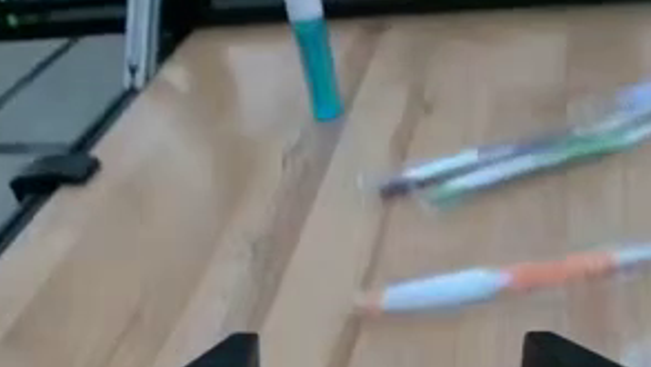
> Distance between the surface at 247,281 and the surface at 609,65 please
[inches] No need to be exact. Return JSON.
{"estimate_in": 11}
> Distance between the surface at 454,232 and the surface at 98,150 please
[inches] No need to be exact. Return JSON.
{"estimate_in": 11}
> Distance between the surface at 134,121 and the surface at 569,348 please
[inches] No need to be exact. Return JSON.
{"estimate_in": 19}
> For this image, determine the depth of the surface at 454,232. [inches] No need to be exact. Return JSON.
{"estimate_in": 15}
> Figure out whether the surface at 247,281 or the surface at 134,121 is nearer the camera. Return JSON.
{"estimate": "surface at 247,281"}
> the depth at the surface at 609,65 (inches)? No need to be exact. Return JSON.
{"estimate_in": 19}
